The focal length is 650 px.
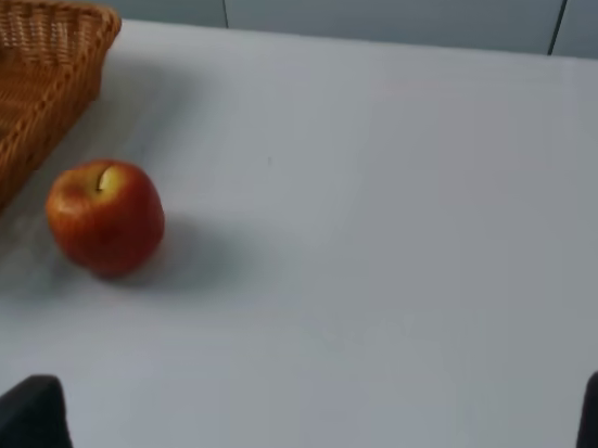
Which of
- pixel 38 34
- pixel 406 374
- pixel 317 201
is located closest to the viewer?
pixel 406 374

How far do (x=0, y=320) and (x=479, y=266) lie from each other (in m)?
0.350

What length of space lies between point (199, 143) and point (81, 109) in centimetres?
11.6

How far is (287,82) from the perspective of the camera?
0.626m

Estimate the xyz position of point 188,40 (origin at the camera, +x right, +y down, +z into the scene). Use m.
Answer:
(-0.113, -0.188, 0.674)

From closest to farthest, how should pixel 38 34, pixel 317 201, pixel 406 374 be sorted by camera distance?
pixel 406 374 < pixel 317 201 < pixel 38 34

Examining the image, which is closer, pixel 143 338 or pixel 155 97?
pixel 143 338

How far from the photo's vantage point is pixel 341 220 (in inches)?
20.42

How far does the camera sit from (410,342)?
44.9 centimetres

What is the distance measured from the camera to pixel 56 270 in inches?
19.65

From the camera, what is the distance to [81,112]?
604 mm

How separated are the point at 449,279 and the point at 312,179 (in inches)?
5.64

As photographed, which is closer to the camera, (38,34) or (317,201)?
(317,201)

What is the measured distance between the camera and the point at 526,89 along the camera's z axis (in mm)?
605

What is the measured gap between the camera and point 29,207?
54.0 cm

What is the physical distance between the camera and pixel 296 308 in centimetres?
46.9

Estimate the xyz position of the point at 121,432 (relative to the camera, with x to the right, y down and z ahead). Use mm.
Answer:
(-113, 132, 417)

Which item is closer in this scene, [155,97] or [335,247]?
[335,247]

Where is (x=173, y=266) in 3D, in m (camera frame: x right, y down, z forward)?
(-0.096, 0.032, 0.498)

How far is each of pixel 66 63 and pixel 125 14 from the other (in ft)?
0.641

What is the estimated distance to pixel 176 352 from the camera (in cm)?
45.2

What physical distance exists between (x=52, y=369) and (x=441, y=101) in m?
0.395

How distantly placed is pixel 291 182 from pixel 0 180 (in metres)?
0.226
